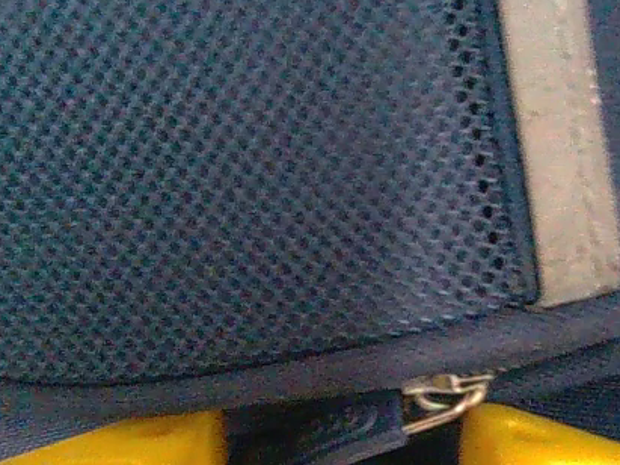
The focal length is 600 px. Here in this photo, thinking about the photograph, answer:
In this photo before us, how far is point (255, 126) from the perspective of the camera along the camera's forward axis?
0.234ft

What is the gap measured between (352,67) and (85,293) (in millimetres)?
44

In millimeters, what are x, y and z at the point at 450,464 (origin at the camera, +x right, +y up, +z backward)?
(22, -37, -94)

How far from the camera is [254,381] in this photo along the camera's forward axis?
0.077 m

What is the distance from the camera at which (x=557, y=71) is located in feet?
0.217

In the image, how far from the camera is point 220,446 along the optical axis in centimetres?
8.5

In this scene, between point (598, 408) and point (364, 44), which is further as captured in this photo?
point (598, 408)

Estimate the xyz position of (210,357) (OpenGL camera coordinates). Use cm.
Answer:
(-1.3, -1.6, -7.7)

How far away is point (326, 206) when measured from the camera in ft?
0.236

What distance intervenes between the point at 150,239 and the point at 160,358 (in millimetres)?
16

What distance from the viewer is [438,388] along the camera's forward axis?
0.263 ft

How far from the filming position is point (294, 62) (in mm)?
70

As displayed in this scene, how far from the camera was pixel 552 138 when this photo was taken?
6.8 centimetres

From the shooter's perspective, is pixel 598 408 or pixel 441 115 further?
pixel 598 408

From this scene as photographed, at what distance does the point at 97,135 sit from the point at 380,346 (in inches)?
1.71

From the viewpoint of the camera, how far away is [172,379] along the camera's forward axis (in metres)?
0.078

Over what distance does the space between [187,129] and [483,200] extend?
0.037 m

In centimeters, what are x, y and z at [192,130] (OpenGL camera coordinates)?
(-1.4, 1.2, -7.2)

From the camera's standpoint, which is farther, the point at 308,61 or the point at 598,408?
the point at 598,408
